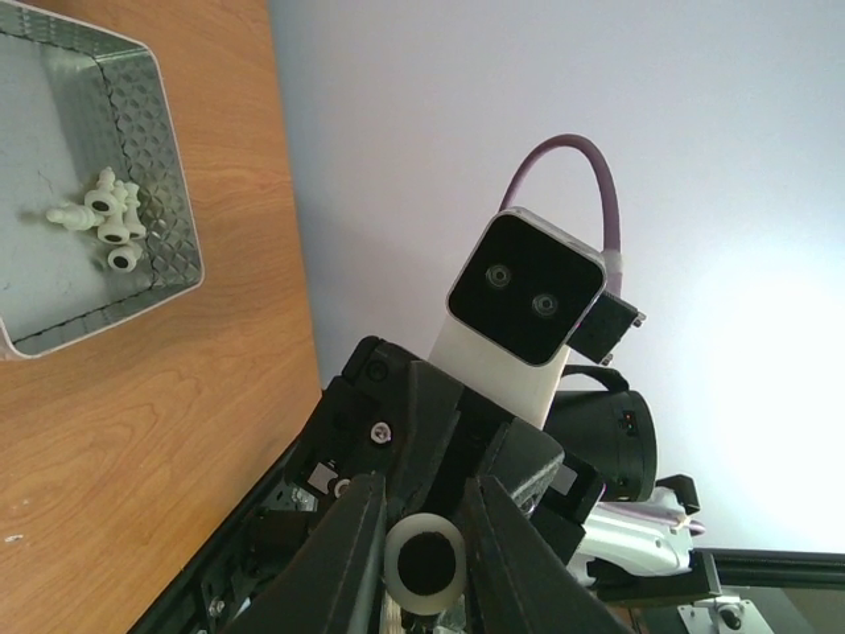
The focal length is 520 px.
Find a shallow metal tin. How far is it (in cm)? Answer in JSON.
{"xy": [83, 105], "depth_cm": 34.9}
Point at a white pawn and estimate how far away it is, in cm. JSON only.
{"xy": [77, 218], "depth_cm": 32.4}
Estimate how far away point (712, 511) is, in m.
0.792
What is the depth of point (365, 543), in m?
0.070
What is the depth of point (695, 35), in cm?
64.4
